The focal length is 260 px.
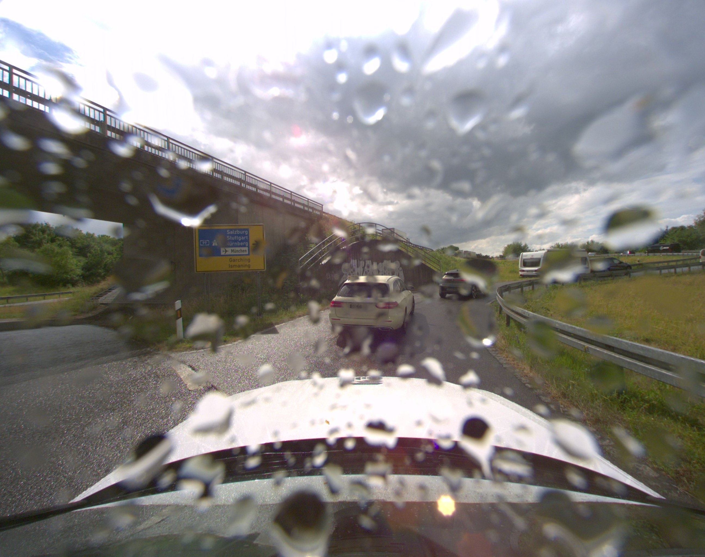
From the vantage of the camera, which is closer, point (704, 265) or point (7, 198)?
point (7, 198)

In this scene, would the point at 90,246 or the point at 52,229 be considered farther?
the point at 52,229

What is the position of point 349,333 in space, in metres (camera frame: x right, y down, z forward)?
(-0.18, 1.26, 5.99)

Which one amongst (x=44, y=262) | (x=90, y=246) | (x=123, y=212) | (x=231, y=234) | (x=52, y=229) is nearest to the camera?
(x=231, y=234)

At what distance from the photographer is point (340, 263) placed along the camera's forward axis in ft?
52.8

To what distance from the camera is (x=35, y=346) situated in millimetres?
6729

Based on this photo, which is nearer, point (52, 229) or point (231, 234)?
point (231, 234)

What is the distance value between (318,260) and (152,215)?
33.9 ft

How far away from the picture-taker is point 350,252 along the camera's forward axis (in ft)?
55.8

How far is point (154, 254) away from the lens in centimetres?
1806

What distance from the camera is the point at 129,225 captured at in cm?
1888

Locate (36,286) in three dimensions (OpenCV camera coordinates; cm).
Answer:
(-5086, 153, 4182)

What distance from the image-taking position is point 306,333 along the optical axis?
7055mm

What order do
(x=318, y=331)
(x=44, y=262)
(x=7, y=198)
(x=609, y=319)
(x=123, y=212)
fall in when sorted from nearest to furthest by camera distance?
(x=318, y=331)
(x=609, y=319)
(x=7, y=198)
(x=123, y=212)
(x=44, y=262)

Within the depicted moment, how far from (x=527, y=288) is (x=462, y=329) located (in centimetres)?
1097

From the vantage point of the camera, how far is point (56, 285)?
133 feet

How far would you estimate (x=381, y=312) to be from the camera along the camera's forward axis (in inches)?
232

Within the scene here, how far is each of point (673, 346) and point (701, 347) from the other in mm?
401

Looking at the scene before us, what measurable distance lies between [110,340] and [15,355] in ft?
5.45

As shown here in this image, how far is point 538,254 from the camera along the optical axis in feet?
70.1

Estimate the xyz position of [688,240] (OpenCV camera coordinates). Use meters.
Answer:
(76.20, -8.36, 60.70)

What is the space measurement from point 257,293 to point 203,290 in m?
4.58

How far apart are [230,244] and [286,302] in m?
3.48
